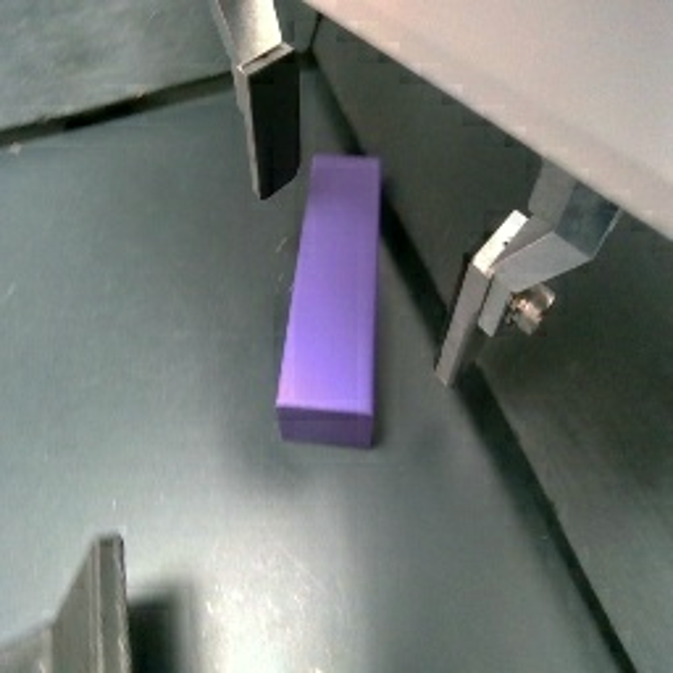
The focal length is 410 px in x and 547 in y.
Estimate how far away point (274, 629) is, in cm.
12.3
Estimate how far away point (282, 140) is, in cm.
16.6
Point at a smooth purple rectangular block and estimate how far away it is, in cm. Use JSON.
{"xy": [327, 390], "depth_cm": 13.6}
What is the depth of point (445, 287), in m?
0.16
